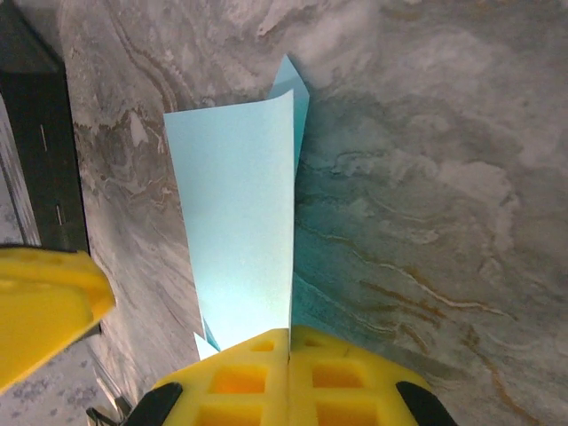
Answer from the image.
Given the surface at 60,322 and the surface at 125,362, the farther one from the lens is the surface at 125,362.
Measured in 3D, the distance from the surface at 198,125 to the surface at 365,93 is 2.9 inches.
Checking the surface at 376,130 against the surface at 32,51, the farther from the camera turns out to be the surface at 32,51.
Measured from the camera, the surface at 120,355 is 15.8 inches away.
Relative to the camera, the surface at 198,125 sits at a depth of 5.1 inches.
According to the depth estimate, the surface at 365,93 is 3.0 inches from the camera.
